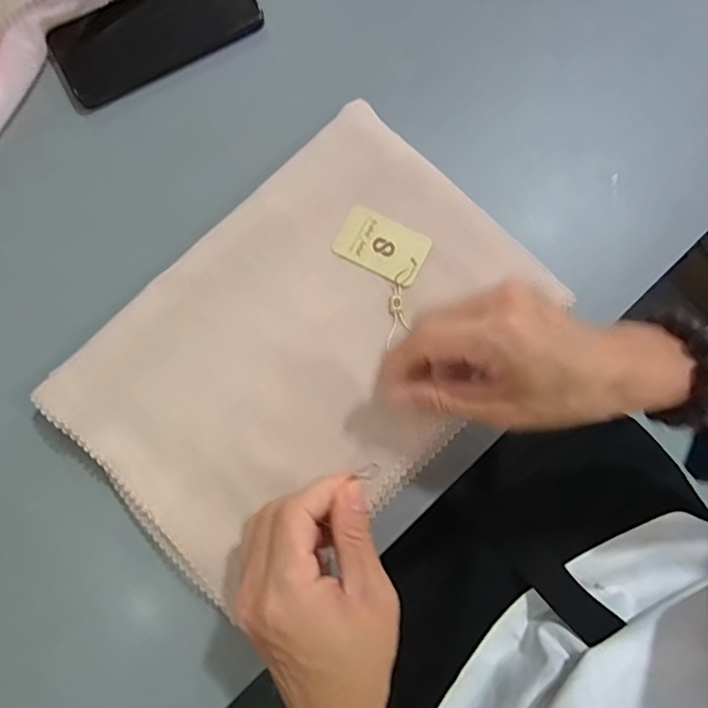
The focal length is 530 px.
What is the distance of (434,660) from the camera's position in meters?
0.412

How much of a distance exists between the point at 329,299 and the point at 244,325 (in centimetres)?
6.1

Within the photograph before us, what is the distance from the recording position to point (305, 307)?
0.373m

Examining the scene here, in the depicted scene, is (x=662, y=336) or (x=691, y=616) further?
(x=691, y=616)

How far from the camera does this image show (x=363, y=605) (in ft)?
0.892

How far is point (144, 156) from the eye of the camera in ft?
1.466

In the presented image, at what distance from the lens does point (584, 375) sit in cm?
28.0

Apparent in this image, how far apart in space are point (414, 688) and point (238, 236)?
0.358 metres

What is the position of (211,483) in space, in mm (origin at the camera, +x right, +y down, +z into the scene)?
(-95, 86, 357)

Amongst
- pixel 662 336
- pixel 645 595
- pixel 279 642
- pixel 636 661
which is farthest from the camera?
pixel 645 595

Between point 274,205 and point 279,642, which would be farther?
point 274,205

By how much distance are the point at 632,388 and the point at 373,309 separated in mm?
170

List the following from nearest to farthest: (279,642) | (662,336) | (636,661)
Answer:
(279,642)
(662,336)
(636,661)

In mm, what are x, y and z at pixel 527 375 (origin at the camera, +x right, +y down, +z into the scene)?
(89, 11, 276)

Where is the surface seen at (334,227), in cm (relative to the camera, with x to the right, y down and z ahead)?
(-1.4, -9.1, 38.5)

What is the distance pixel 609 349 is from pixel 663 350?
0.036 metres

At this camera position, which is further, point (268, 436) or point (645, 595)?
point (645, 595)

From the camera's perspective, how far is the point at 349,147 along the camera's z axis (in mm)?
387

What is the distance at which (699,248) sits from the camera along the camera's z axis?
0.965 m

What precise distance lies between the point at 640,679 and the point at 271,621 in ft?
0.802

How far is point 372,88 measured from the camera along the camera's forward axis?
0.487 metres

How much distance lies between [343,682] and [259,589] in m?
0.060

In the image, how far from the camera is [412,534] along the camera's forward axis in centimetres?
44.0
